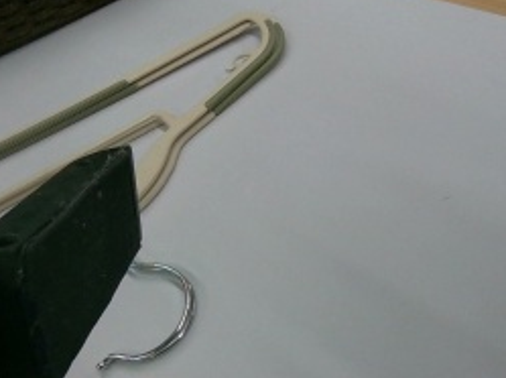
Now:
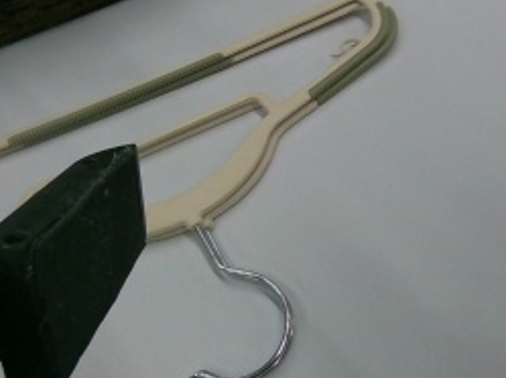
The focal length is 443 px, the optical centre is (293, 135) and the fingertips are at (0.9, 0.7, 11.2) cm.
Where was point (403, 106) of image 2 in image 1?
[291, 107]
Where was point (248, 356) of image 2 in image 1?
[153, 336]
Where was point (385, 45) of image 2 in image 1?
[274, 56]
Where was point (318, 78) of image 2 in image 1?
[213, 91]
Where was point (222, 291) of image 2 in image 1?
[130, 284]
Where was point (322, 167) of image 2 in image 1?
[219, 168]
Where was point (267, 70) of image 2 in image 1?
[168, 90]
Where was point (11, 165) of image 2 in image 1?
out of view
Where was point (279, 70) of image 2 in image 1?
[179, 89]
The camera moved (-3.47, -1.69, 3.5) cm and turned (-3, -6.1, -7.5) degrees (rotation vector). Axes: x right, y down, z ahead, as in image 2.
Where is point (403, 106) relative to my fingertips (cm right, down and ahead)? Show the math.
Match in image 1: (291, 107)
Lens distortion: small
With the camera's turn undone = (291, 107) rotated by (3, 6.1, 7.5) degrees = (344, 87)
Shift in x = 344 − 403 = -59 px
Pixels from centre = 344 − 293 = 51 px
Depth = (focal length × move right − pixels from centre × move ahead) ÷ shift = (443 × (-3.47) − 51 × 3.5) ÷ (-59) = (-1537.21 − 178.5) ÷ (-59) = -1715.71 ÷ (-59) = 29.1 cm
Right of the camera = (x − centre x) × depth ÷ focal length = (403 − 293) × 29.1 ÷ 443 = 7.2 cm
Down from the camera = (y − centre y) × depth ÷ focal length = (106 − 135) × 29.1 ÷ 443 = -1.9 cm
From the fingertips = (right, down, depth) − fingertips = (7.2, -1.9, 29.1) − (0.9, 0.7, 11.2) = (6.3, -2.6, 17.9) cm
Between the fingers? no
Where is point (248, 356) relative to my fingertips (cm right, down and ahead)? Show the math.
Match in image 1: (153, 336)
Lens distortion: small
With the camera's turn undone = (153, 336) rotated by (3, 6.1, 7.5) degrees = (184, 287)
Shift in y = 287 − 356 = -69 px
Pixels from centre = 287 − 135 = 152 px
Depth = (focal length × move down − pixels from centre × move ahead) ÷ shift = (443 × (-1.69) − 152 × 3.5) ÷ (-69) = (-748.67 − 532) ÷ (-69) = -1280.67 ÷ (-69) = 18.6 cm
Right of the camera = (x − centre x) × depth ÷ focal length = (248 − 293) × 18.6 ÷ 443 = -1.9 cm
Down from the camera = (y − centre y) × depth ÷ focal length = (356 − 135) × 18.6 ÷ 443 = 9.3 cm
From the fingertips = (right, down, depth) − fingertips = (-1.9, 9.3, 18.6) − (0.9, 0.7, 11.2) = (-2.8, 8.6, 7.4) cm
Between the fingers? no
